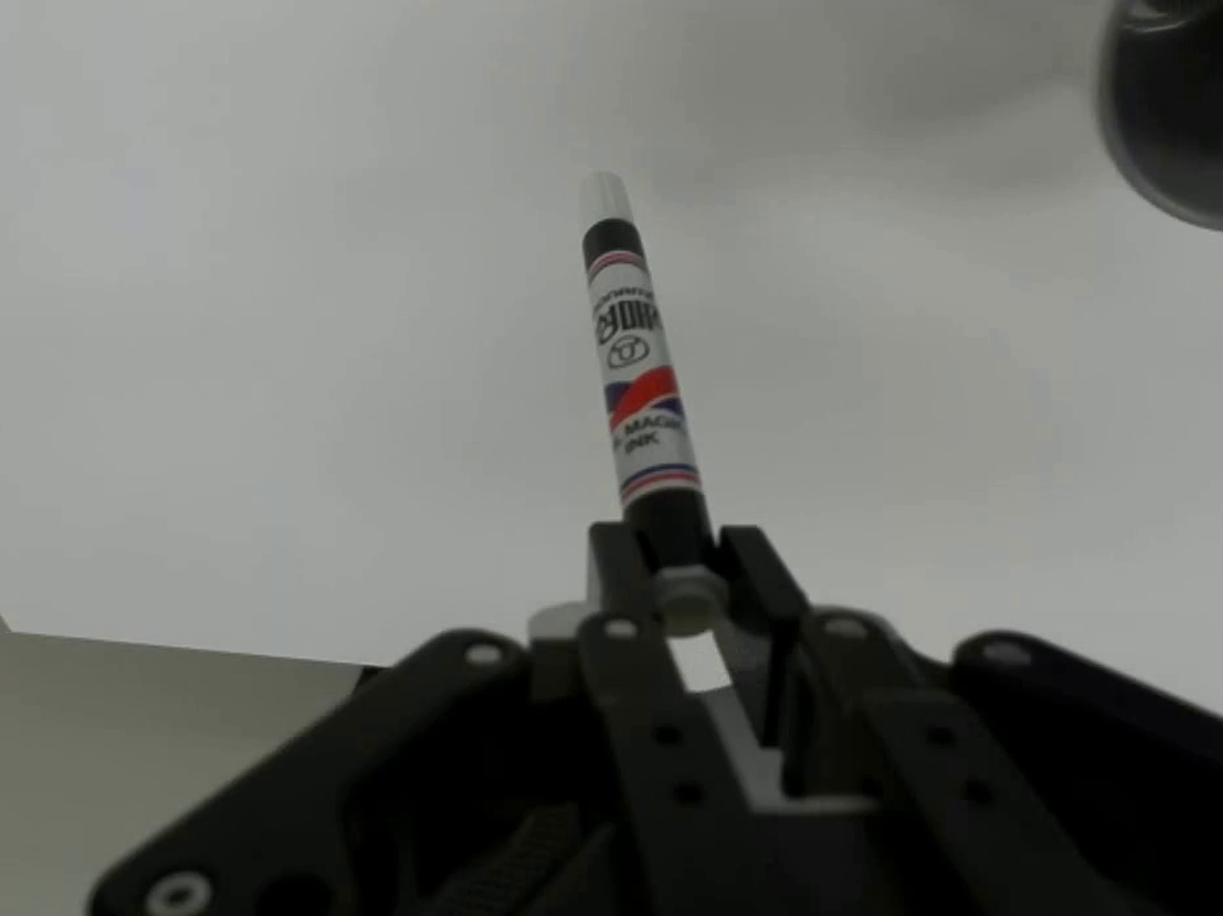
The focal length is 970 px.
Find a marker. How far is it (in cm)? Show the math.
Position in the image: (658, 482)
Opposite edges: (607, 411), (680, 395)
Apparent size = √((680 − 607)² + (411 − 395)²) = 75 px
True size ≈ 1.5 cm
Distance from the camera = focal length × true size ÷ apparent size = 970 × 1.5 ÷ 75 = 19.4 cm
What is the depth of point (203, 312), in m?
0.470
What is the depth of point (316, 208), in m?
0.420
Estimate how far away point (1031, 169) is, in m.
0.345
